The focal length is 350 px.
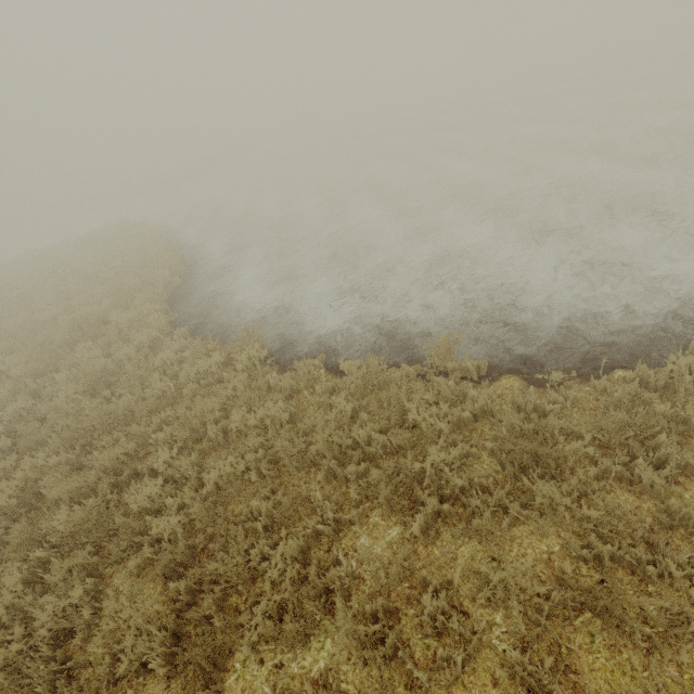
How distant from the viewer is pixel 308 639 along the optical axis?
3363 mm

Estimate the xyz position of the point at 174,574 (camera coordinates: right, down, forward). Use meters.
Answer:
(-2.05, 2.70, 4.12)

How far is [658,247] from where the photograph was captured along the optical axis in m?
7.01

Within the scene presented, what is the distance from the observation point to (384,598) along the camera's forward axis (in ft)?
11.3

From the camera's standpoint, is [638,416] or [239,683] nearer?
[239,683]

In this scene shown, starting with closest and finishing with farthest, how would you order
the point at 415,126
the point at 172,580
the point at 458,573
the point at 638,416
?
1. the point at 458,573
2. the point at 638,416
3. the point at 172,580
4. the point at 415,126

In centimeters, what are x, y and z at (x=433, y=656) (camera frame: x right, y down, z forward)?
(76, 273, 306)

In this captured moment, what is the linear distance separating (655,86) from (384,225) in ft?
57.3

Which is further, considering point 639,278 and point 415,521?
point 639,278

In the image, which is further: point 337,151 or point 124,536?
point 337,151

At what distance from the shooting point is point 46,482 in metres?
5.83

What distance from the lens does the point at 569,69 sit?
3006 cm

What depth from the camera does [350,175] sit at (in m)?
20.3

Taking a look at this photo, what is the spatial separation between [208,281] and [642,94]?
22076 millimetres

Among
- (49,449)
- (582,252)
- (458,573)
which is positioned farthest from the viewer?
(582,252)

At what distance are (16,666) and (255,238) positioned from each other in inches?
554

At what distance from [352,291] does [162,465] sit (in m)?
5.76

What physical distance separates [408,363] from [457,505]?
2.62 metres

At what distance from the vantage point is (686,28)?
28766mm

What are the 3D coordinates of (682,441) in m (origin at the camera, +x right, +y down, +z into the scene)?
(3.72, 1.05, 3.85)

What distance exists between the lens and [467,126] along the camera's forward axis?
22.7 m

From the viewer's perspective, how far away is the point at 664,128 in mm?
12328
